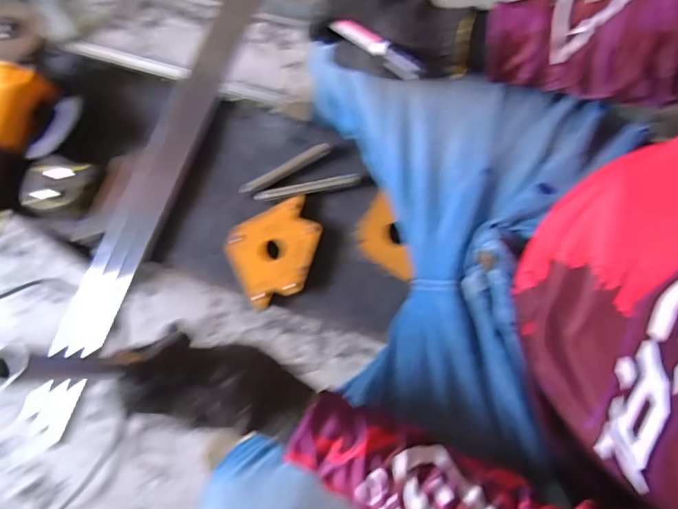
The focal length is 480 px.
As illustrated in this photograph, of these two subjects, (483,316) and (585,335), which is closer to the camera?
(585,335)

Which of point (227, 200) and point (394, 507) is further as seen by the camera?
point (227, 200)

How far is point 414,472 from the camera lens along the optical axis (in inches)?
13.87

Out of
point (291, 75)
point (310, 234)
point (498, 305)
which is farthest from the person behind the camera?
point (291, 75)

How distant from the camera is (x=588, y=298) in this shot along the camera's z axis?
0.346 meters

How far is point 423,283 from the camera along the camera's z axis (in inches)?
19.15

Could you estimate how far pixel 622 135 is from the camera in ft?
1.524

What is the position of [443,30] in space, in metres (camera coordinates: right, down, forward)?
(0.095, -0.203, 0.437)

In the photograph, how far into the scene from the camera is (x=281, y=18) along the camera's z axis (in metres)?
1.108

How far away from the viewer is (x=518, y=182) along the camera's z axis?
0.455 m

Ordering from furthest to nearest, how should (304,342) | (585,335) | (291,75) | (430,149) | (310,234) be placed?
(291,75), (304,342), (310,234), (430,149), (585,335)

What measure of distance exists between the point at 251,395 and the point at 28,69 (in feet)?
1.755

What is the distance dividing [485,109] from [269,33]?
2.580 feet

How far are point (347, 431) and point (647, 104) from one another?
0.390m

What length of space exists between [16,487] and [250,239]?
2.506ft

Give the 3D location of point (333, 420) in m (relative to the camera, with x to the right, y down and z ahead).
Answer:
(-0.004, 0.126, 0.366)

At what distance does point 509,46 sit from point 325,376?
0.705 meters

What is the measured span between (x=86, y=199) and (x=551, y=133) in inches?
21.55

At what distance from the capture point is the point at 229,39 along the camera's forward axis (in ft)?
3.593

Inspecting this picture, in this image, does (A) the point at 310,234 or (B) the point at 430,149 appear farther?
(A) the point at 310,234

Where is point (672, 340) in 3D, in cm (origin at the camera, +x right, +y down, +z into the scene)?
(18.4, 4.7, 26.5)

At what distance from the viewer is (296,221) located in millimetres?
606

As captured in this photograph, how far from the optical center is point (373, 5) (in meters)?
0.441
